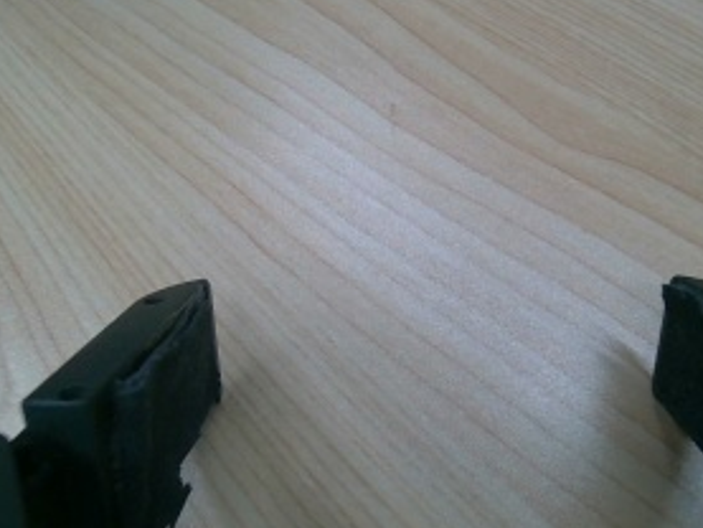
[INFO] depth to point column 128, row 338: 6.6cm
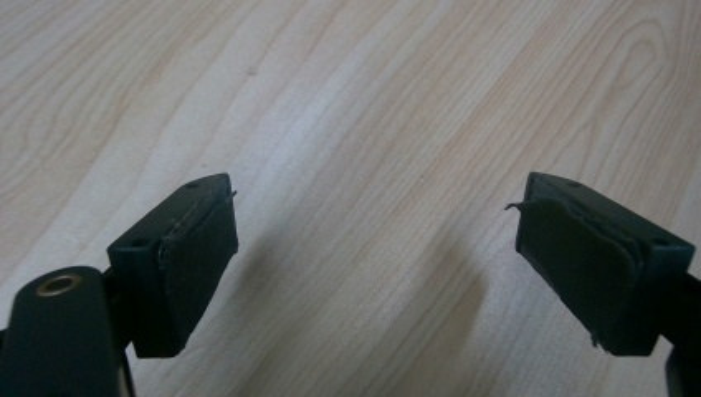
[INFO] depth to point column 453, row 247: 11.8cm
